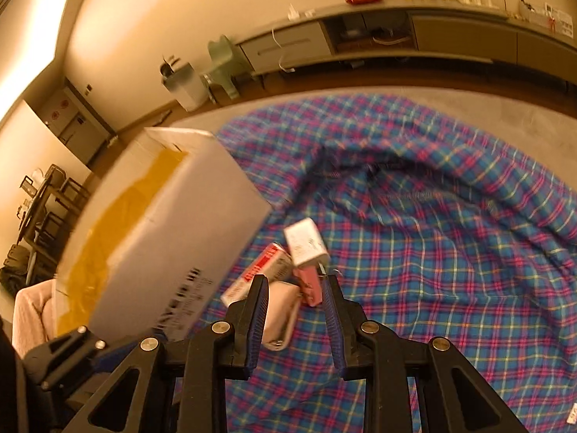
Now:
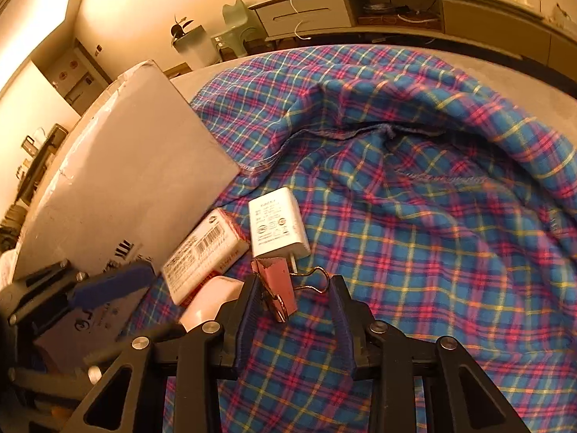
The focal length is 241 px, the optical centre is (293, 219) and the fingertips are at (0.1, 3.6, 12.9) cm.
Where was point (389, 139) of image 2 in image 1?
[371, 174]
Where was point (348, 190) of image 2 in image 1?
[347, 211]
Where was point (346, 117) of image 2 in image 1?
[341, 163]
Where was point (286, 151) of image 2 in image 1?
[302, 188]
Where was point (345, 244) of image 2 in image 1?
[349, 247]
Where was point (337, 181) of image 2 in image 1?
[339, 206]
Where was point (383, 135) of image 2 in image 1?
[367, 171]
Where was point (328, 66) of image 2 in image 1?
[321, 117]
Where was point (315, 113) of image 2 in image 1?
[320, 162]
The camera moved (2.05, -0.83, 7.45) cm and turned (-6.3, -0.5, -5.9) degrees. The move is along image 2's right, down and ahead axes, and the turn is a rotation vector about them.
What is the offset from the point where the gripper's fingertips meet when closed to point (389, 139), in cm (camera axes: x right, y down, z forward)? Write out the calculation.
Match in image 1: (371, 174)
Lens distortion: too large to triangulate
Depth by eye ≈ 13.5 cm
Right of the camera ≈ 5.9 cm
Down from the camera ≈ -5.0 cm
Offset = (right, down, depth) - fingertips = (5.9, -5.0, 13.5) - (0.1, 3.6, 12.9) = (5.8, -8.6, 0.6) cm
Between the fingers? no
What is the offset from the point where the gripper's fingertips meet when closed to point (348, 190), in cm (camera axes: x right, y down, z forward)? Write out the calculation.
Match in image 1: (347, 211)
Lens distortion: small
With the camera's turn undone = (347, 211) rotated by (6.3, 0.5, 5.9) degrees = (352, 190)
Disparity in x = 352 - 348 = 4 px, too small to triangulate
Depth by eye ≈ 14.0 cm
Right of the camera = (x - centre x) * depth / focal length = (348 - 293) * 14.0 / 241 = 3.2 cm
Down from the camera = (y - centre y) * depth / focal length = (190 - 219) * 14.0 / 241 = -1.7 cm
Offset = (right, down, depth) - fingertips = (3.2, -1.7, 14.0) - (0.1, 3.6, 12.9) = (3.1, -5.3, 1.1) cm
Between the fingers? no
